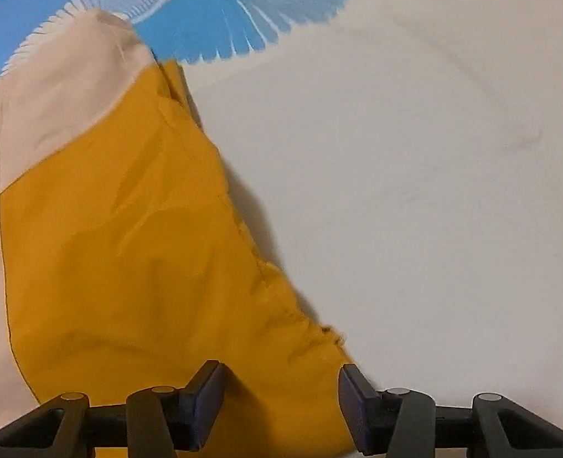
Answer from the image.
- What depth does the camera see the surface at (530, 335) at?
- 179 mm
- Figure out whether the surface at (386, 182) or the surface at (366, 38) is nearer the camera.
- The surface at (386, 182)
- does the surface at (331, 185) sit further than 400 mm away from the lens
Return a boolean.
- False
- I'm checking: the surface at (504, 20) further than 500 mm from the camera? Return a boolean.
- False
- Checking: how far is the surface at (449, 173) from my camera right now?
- 238 mm
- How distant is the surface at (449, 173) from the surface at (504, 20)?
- 239 mm
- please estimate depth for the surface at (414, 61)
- 302 mm
